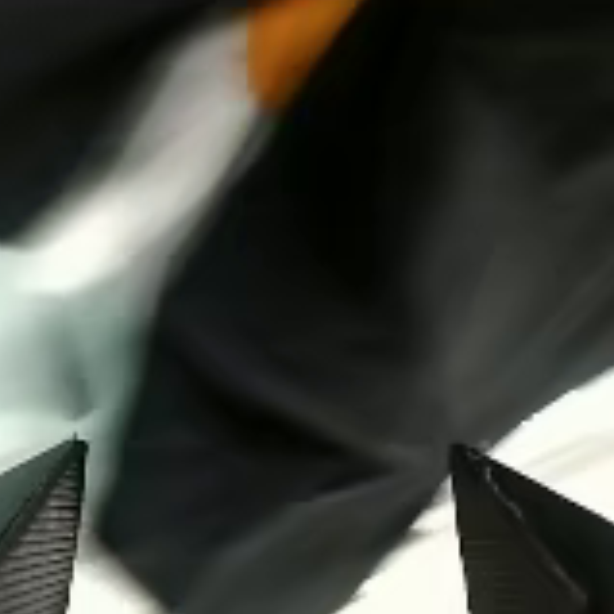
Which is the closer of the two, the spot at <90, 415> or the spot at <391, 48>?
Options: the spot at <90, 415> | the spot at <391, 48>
the spot at <391, 48>
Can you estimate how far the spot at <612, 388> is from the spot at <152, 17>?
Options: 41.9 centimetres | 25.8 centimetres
25.8 centimetres
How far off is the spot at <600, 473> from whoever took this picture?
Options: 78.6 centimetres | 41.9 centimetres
41.9 centimetres
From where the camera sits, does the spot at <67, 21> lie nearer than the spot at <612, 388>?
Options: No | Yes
Yes
